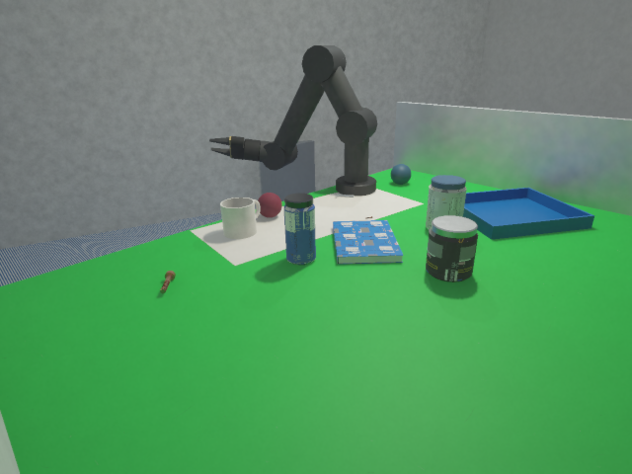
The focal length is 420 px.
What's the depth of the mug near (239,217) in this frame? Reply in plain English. Looks like 970 mm.
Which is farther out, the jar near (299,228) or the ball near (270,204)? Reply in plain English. The ball is further.
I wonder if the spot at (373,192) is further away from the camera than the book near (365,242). Yes
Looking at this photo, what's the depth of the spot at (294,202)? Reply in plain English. 806 mm.
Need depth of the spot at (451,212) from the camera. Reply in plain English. It's about 962 mm away.
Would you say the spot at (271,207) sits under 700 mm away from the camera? No
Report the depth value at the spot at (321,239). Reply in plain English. Depth: 981 mm.
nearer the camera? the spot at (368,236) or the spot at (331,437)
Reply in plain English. That would be the spot at (331,437).
